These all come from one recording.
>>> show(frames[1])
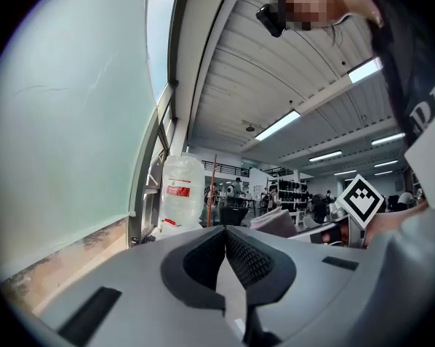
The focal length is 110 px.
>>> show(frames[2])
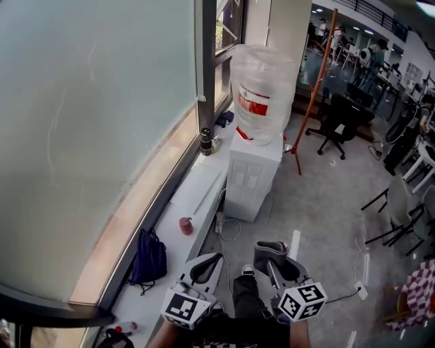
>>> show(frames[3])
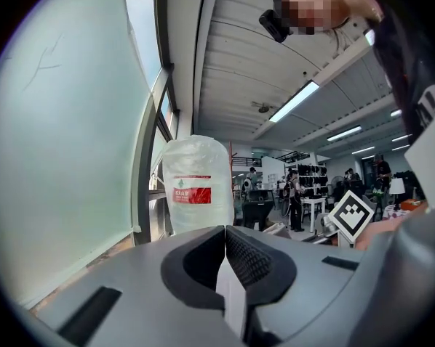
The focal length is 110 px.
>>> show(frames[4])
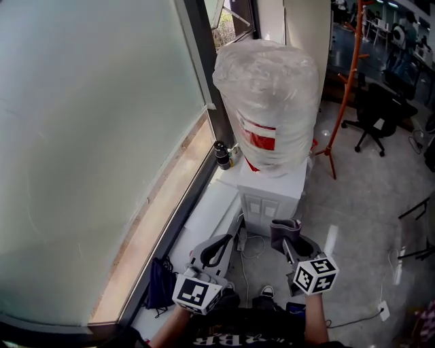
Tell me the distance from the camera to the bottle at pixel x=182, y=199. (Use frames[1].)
0.65 metres
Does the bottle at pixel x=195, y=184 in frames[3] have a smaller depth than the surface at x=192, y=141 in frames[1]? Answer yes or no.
Yes
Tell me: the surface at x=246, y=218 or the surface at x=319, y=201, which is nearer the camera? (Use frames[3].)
The surface at x=246, y=218
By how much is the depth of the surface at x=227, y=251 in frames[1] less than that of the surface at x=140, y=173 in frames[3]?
0.66 metres
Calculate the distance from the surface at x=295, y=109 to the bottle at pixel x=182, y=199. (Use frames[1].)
2.49 metres
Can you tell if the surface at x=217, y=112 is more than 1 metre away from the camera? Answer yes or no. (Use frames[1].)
Yes
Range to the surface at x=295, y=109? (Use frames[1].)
1.69 metres
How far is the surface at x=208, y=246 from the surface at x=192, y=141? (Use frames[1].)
3.58 metres
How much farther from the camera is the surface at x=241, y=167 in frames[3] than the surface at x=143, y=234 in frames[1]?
2.51 metres
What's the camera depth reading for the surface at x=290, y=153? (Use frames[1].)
3.62 metres
